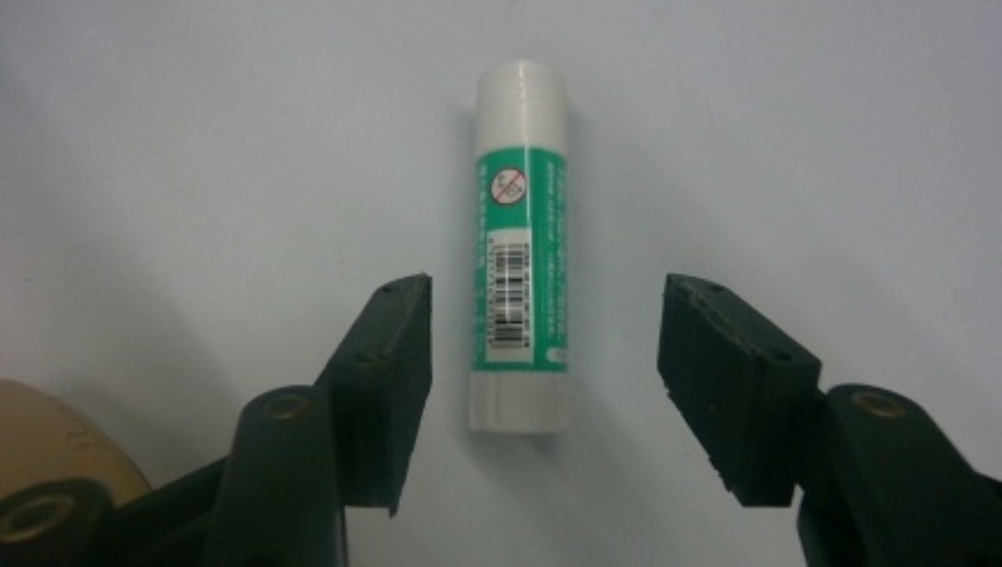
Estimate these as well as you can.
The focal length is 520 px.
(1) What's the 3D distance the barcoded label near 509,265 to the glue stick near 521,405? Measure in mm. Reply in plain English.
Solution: The segment joining the barcoded label near 509,265 and the glue stick near 521,405 has a length of 33 millimetres.
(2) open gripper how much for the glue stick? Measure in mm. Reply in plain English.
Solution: Width-wise, the glue stick comes in at 22 millimetres.
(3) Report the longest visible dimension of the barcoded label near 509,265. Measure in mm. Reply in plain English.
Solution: End to end, the barcoded label near 509,265 spans about 31 millimetres.
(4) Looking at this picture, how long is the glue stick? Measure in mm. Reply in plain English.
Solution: Physically, the glue stick is about 93 millimetres in length.
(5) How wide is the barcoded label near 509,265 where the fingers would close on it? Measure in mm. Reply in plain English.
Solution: The barcoded label near 509,265 has a width of 10 millimetres.
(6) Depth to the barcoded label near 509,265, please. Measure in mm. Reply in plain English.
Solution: In this image, the depth of the barcoded label near 509,265 is roughly 124 millimetres.
